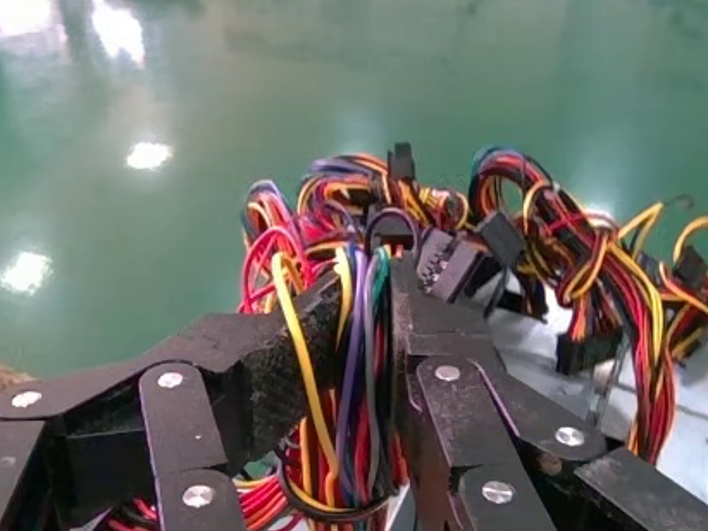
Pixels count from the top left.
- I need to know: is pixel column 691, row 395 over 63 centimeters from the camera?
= No.
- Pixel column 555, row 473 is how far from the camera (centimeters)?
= 9.9
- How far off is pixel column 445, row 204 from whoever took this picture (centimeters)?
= 41.3
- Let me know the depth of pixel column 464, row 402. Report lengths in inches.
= 4.3
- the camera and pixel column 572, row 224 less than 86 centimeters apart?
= Yes.
